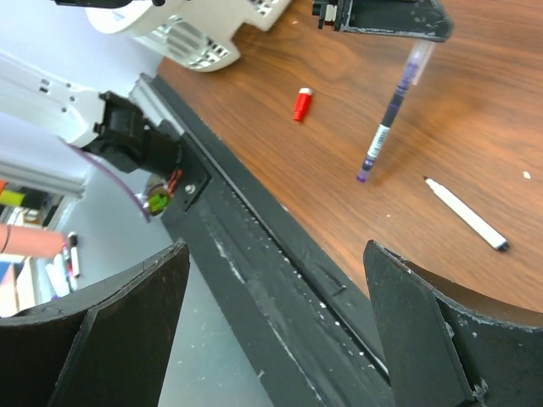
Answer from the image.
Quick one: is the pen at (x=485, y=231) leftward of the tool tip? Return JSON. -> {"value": false}
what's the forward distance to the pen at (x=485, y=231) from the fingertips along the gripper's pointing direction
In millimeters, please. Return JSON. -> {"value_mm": 70}
